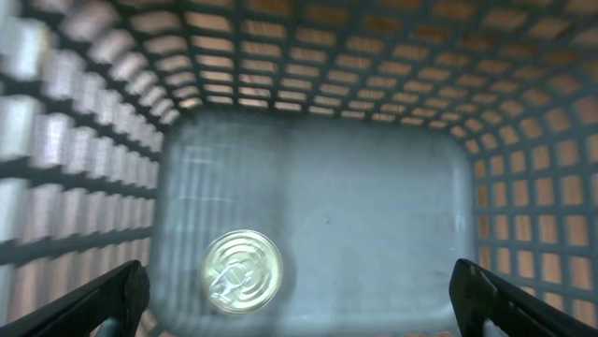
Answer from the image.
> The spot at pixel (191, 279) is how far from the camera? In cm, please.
30.7 centimetres
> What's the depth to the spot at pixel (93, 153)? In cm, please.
20.8 centimetres
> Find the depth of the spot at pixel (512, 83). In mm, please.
270 millimetres
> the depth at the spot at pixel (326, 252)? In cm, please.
33.8 centimetres
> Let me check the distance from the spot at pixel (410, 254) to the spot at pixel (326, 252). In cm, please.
10.3 centimetres
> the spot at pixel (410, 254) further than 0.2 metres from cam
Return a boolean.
true
